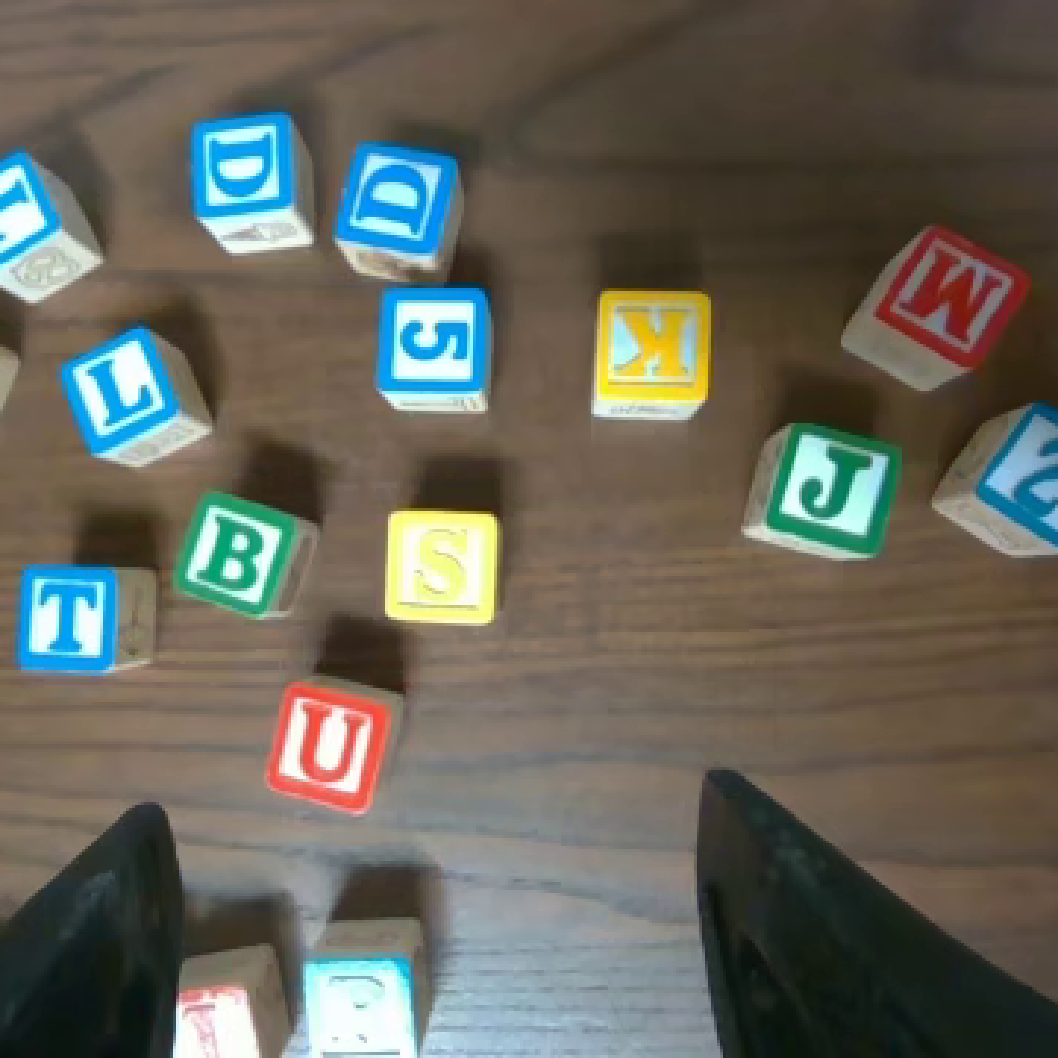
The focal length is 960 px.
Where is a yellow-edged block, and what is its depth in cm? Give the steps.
Pixel: (650, 321)
Edges: (652, 292), (652, 418)
Apparent size = 418 − 292 = 126 px
True size ≈ 3.4 cm
Distance = focal length × true size ÷ apparent size = 960 × 3.4 ÷ 126 = 25.9 cm
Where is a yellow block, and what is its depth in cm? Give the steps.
Pixel: (442, 542)
Edges: (389, 564), (498, 570)
Apparent size = √((498 − 389)² + (570 − 564)²) = 109 px
True size ≈ 3.0 cm
Distance = focal length × true size ÷ apparent size = 960 × 3.0 ÷ 109 = 26.4 cm
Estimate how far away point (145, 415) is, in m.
0.279
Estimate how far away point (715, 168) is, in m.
0.290
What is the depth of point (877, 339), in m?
0.262
